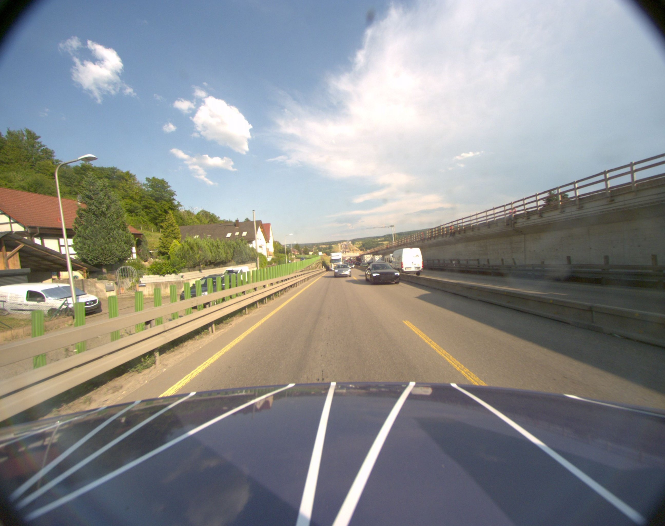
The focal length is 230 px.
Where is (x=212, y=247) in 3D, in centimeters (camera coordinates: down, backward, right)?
(-180, -2287, -1185)

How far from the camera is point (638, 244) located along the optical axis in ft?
41.4

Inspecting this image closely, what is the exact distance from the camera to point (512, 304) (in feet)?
22.1

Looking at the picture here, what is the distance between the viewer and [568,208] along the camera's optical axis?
15.1 m

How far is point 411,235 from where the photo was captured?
152ft

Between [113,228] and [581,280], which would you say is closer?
[581,280]

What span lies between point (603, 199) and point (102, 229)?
32537 mm

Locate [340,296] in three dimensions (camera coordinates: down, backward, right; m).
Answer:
(1.51, -11.64, 0.32)

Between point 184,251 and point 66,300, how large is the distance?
27.0ft

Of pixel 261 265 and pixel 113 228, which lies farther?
pixel 261 265

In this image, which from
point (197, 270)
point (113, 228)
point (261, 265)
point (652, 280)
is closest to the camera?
point (652, 280)

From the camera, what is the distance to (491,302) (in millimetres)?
7726

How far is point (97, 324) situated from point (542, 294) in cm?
2003

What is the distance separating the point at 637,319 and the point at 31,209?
123 ft

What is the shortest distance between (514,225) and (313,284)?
17669mm

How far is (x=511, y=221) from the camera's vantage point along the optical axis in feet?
65.2

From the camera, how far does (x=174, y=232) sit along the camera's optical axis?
33.4 metres

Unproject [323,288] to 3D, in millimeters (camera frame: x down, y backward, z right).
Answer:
(1497, -15230, -676)

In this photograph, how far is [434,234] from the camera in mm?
35473

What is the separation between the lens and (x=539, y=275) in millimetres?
17031

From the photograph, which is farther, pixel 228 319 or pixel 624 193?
pixel 624 193

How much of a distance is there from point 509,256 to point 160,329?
2641 cm

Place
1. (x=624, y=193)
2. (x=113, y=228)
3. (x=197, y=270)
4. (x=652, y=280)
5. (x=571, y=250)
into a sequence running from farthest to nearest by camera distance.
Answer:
(x=197, y=270) → (x=113, y=228) → (x=571, y=250) → (x=624, y=193) → (x=652, y=280)
